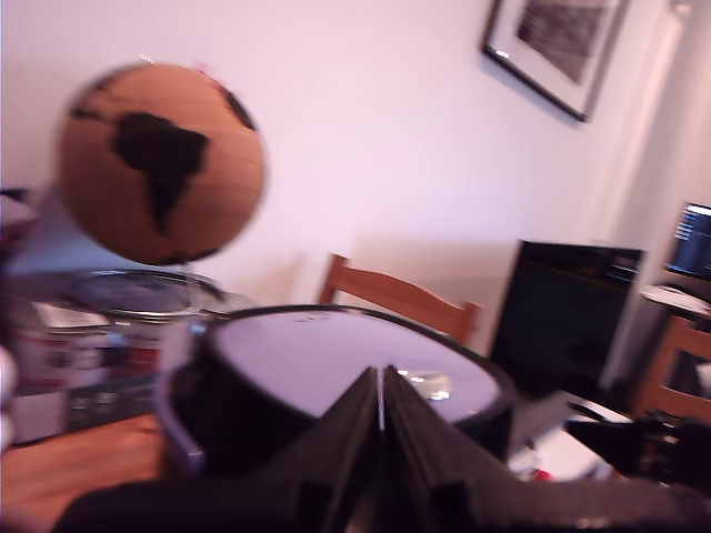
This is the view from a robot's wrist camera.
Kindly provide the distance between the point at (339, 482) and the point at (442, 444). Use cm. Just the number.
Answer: 2.0
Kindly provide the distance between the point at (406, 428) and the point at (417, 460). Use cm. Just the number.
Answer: 1.1
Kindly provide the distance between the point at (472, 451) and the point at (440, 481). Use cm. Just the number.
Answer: 1.3
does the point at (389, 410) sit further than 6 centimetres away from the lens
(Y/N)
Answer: Y
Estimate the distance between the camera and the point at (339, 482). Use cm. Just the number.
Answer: 7.9
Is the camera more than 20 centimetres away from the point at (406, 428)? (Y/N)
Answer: N
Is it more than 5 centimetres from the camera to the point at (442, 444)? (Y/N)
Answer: Y
